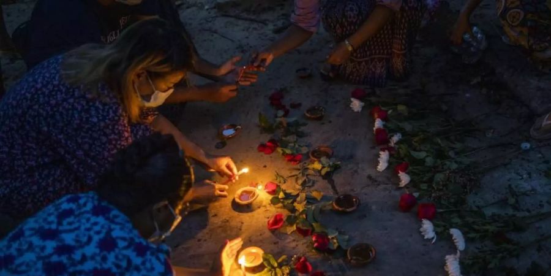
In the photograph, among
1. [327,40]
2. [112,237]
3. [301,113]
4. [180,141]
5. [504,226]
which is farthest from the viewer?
[327,40]

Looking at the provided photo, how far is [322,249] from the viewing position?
3201 mm

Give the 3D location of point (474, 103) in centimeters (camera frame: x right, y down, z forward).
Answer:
(165, -28, 432)

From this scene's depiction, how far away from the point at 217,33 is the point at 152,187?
174 inches

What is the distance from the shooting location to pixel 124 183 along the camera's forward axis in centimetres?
193

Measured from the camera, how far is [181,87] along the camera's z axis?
429 centimetres

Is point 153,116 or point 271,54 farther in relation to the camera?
point 271,54

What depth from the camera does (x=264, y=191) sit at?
381cm

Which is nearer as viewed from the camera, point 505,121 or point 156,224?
point 156,224

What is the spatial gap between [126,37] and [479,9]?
414cm

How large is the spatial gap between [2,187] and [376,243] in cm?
216

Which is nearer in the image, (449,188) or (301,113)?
(449,188)

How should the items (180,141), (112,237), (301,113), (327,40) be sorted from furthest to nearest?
(327,40) → (301,113) → (180,141) → (112,237)

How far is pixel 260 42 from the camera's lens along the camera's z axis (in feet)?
19.0

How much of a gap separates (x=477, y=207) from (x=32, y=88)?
2.69 m

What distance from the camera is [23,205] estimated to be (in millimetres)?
2760

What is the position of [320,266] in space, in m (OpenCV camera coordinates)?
(0.27, 0.78, 3.16)

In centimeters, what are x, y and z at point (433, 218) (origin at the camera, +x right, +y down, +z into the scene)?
(100, 51, 331)

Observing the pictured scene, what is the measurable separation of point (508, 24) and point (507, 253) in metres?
2.10

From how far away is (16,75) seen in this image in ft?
18.5

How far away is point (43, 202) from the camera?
2.79 m

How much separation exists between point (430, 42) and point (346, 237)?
2670mm

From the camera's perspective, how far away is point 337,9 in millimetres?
4414
